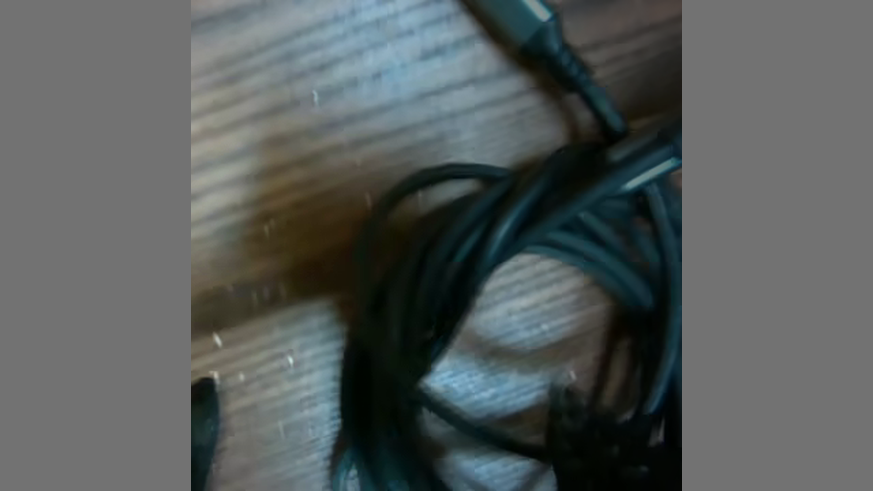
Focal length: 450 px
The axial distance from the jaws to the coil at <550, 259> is 34 millimeters.
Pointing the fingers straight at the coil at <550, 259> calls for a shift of 44 millimeters to the right and 17 millimeters up.
